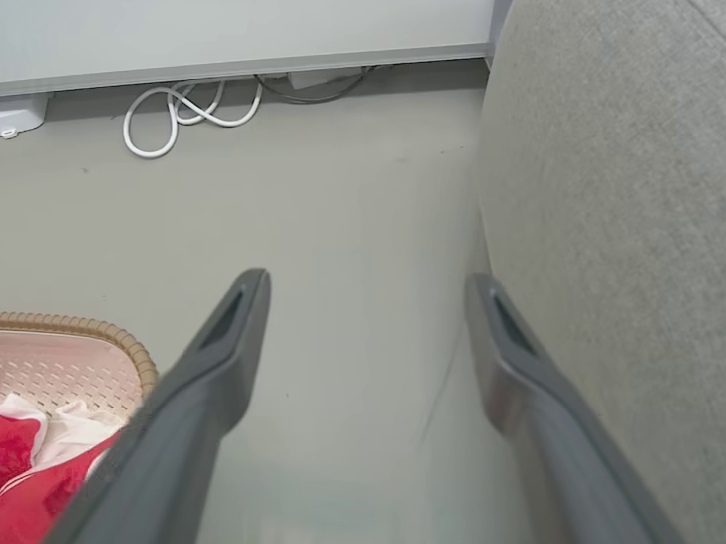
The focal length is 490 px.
Q1. Judging from the image, how far is point 625,433 from point 637,247?
(A) 66 mm
(B) 46 mm
A1. (A) 66 mm

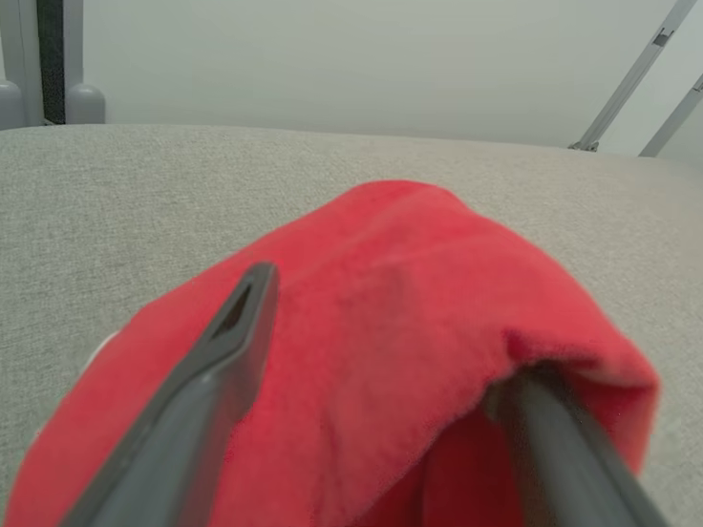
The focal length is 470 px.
Q2. Judging from the image, how far is the seat at 2,229 from point 465,78?
(A) 499 mm
(B) 726 mm
A2. (B) 726 mm

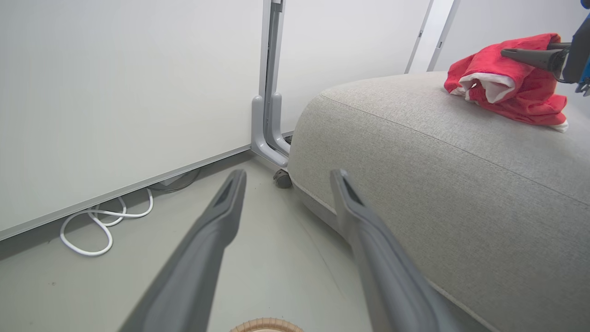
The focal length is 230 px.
Q3. Judging from the image, how far is the grey post at 264,117 from the seat at 438,185?
(A) 86 mm
(B) 307 mm
(C) 163 mm
(D) 578 mm
A3. (D) 578 mm

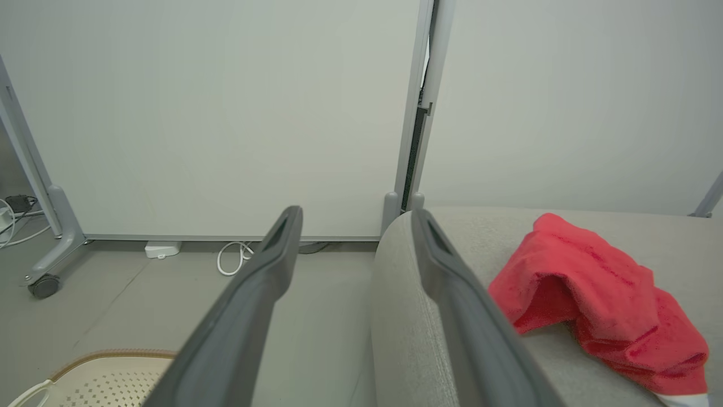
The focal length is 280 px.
Q4. Judging from the image, how far is the light-grey seat at 576,371 from the cream perforated basket at 96,376?
(A) 422 mm
(B) 675 mm
A4. (B) 675 mm

